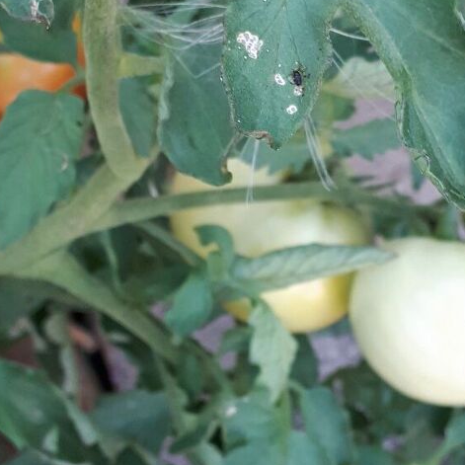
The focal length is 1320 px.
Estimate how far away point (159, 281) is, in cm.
42.4
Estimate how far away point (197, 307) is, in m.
0.39
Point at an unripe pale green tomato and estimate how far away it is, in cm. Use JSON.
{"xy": [445, 322], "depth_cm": 41.7}
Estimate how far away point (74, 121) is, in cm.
34.8
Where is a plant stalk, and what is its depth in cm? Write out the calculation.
Pixel: (103, 302)
Edges: (41, 261), (178, 351)
Apparent size = sqrt((178 - 41)**2 + (351 - 261)**2) = 164 px
True size ~ 5.0 cm
Depth = focal length * true size / apparent size = 1320 * 5.0 / 164 = 40.2 cm
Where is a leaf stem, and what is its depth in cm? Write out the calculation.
Pixel: (259, 193)
Edges: (96, 223), (433, 208)
Apparent size = sqrt((433 - 96)**2 + (223 - 208)**2) = 337 px
True size ~ 9.8 cm
Depth = focal length * true size / apparent size = 1320 * 9.8 / 337 = 38.4 cm
